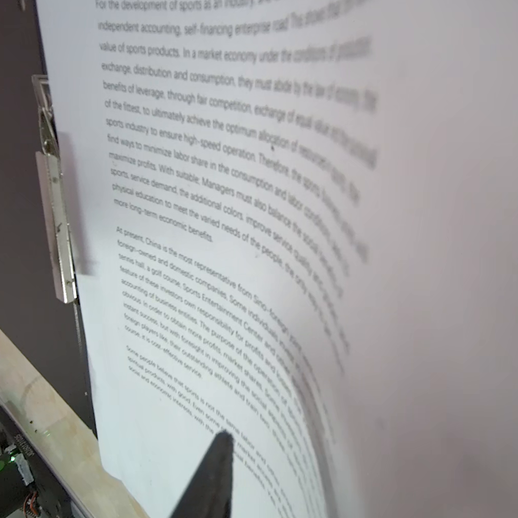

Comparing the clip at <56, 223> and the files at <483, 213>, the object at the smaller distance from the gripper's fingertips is the files.
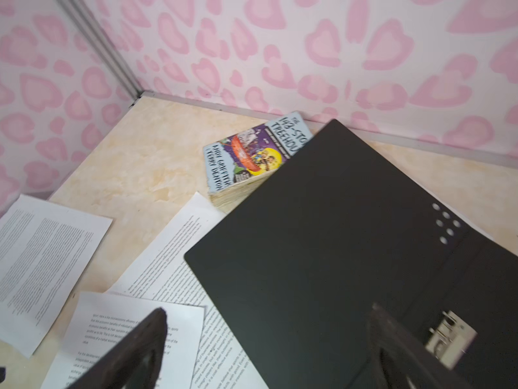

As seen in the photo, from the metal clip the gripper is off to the left.
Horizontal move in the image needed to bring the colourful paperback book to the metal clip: right.
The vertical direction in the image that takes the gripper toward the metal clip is down.
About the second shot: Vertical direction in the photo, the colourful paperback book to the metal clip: down.
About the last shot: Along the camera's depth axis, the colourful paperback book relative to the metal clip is farther.
